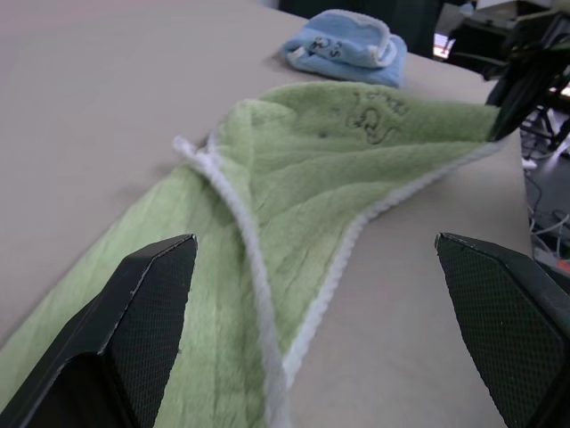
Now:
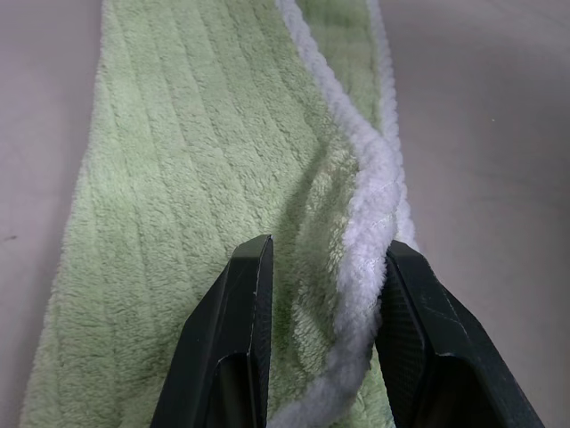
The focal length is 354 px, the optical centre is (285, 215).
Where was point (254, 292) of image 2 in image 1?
on the gripper
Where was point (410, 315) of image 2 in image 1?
on the gripper
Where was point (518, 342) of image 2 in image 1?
out of view
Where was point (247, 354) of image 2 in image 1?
on the gripper
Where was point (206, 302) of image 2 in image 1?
on the gripper
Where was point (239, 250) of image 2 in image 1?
on the gripper
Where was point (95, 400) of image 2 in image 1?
out of view
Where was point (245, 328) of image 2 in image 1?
on the gripper
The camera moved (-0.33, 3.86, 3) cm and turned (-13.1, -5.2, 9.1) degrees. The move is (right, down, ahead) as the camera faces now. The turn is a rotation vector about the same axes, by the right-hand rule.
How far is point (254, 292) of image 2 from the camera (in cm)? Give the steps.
In image 1: it moves with the camera, so can't triangulate
Estimated depth ~ 7.0 cm
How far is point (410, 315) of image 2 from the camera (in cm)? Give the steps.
In image 1: it moves with the camera, so can't triangulate
Estimated depth ~ 6.6 cm
